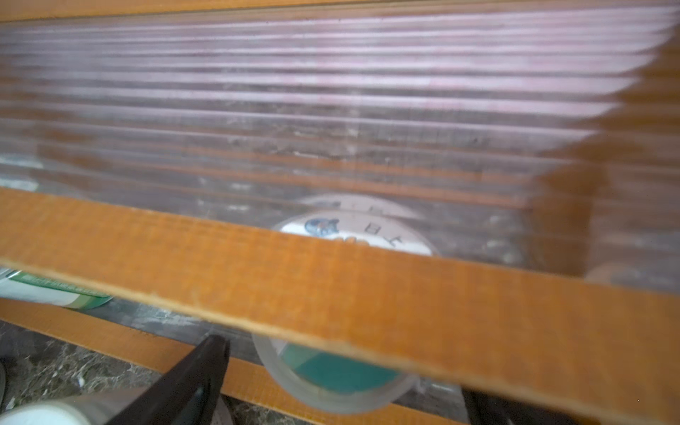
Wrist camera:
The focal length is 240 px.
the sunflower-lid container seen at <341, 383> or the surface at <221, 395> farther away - the surface at <221, 395>
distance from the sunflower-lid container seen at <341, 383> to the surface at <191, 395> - 5.0 cm
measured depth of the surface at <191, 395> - 7.6 cm
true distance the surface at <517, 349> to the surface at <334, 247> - 3.6 cm
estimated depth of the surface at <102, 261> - 5.6 cm
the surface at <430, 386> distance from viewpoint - 16.0 cm
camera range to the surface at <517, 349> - 3.9 cm
